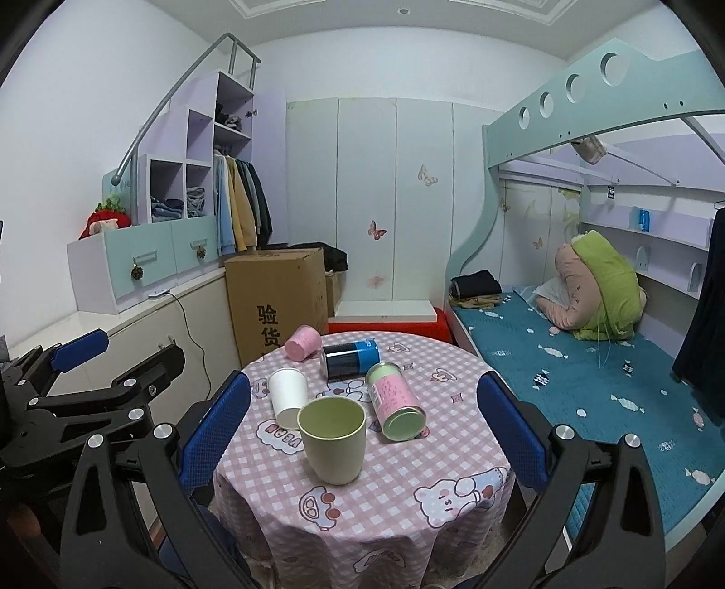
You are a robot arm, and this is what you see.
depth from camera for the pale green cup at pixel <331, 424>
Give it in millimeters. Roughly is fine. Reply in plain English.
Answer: About 335 millimeters.
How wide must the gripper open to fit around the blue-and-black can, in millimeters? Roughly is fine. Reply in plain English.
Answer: My estimate is 66 millimeters.
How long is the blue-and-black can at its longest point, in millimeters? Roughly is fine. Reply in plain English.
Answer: It's 118 millimeters long.
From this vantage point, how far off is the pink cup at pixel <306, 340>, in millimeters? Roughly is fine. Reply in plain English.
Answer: That's 619 millimeters.
